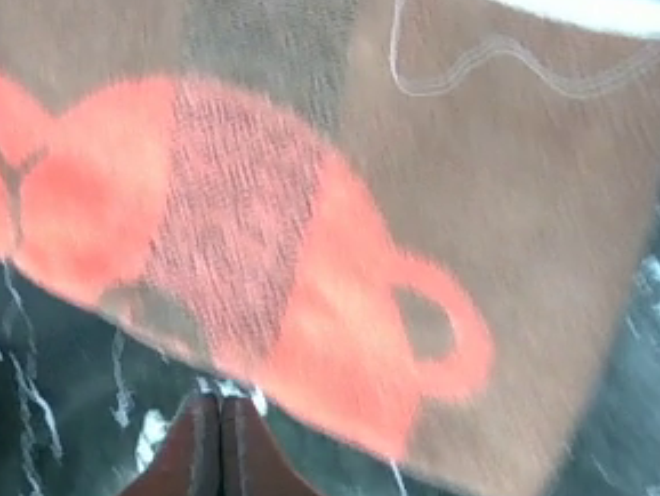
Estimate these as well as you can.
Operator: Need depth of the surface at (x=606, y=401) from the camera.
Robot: approximately 9.3 in
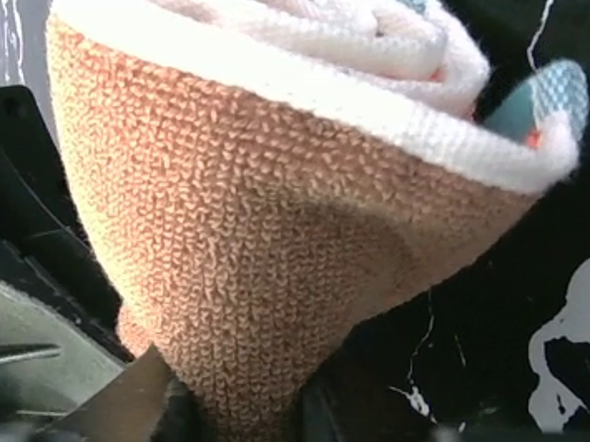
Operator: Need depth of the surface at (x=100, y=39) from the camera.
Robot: approximately 3.2 in
